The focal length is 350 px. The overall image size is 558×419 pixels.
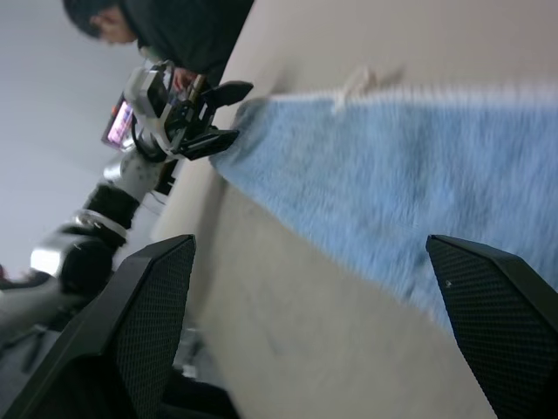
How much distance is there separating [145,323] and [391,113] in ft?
0.618

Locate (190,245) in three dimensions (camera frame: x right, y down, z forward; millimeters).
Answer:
(-24, 10, 99)

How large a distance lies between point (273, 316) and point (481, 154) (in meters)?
0.169

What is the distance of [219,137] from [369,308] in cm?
28.8

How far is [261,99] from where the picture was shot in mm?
405

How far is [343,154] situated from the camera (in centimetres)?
23.6

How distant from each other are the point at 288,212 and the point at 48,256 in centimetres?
27.3

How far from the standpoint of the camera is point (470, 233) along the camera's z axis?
13.9 cm

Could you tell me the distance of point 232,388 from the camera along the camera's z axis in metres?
0.262

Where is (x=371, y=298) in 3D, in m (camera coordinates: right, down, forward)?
(0.051, 0.046, 0.181)

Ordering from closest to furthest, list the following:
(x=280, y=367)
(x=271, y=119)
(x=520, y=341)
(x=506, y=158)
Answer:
(x=520, y=341), (x=506, y=158), (x=280, y=367), (x=271, y=119)

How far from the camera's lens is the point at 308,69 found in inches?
13.27

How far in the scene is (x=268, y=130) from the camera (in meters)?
0.358

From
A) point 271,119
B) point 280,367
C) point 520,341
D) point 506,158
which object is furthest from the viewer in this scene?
point 271,119

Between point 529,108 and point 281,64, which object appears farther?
point 281,64

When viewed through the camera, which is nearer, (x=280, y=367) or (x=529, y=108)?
(x=529, y=108)

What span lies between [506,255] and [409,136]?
0.125 m

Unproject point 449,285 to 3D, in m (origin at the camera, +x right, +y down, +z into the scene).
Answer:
(0.047, 0.020, 0.091)

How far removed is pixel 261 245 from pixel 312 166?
0.266 ft

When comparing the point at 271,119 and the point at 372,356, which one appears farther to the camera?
the point at 271,119

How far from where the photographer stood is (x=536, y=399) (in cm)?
6.1

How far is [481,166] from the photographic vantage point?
0.480 feet

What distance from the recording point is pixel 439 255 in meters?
0.097
